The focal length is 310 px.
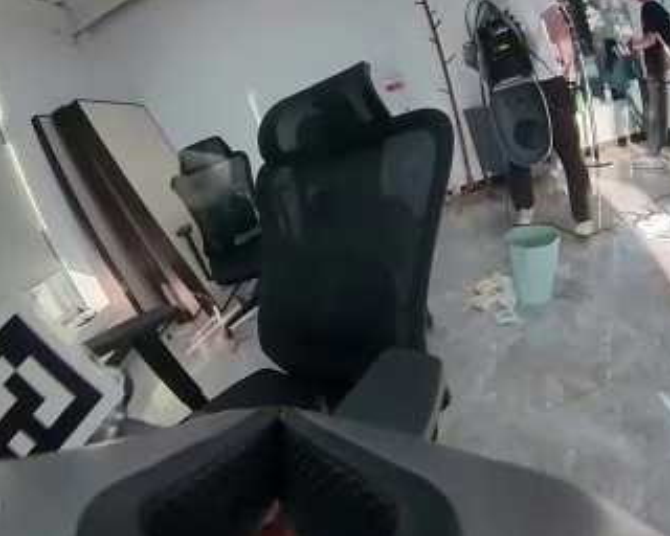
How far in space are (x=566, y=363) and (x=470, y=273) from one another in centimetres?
79.1

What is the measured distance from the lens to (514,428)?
91.6 cm

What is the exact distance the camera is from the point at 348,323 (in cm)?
65.7

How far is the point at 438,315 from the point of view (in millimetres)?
1534

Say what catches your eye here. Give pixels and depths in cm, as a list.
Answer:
- green bin (530, 264): 126.9 cm

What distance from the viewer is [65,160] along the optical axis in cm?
170.1

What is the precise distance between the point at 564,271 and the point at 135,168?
278.2 cm

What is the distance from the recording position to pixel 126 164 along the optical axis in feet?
6.240

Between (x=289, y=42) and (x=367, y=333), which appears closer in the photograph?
(x=367, y=333)

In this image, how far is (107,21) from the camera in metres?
2.038

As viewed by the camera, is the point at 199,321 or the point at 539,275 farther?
the point at 199,321

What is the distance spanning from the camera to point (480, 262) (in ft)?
5.990

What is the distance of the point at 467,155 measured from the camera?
8.687 feet

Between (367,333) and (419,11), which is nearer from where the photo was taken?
(367,333)

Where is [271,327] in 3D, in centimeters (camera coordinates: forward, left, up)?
(81.3, 16.5, -15.8)

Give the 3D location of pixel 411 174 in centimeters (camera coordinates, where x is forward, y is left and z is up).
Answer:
(55.7, -13.9, 16.6)

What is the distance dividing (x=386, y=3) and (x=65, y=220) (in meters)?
3.091

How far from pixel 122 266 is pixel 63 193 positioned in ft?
2.294
